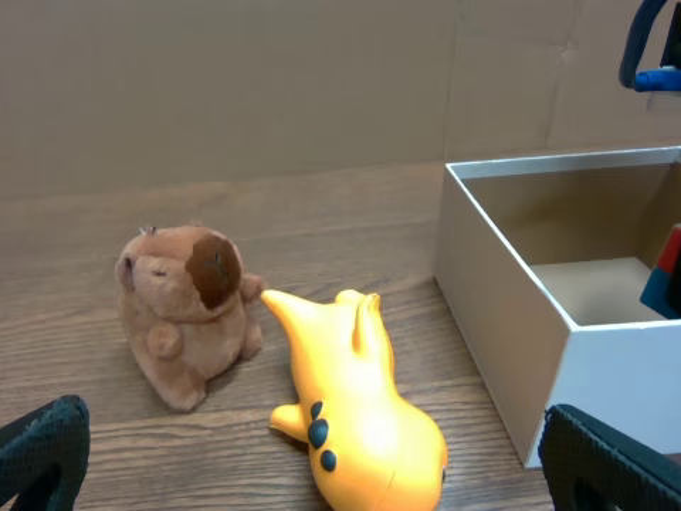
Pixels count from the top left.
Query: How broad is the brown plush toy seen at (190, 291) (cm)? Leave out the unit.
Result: 8.6
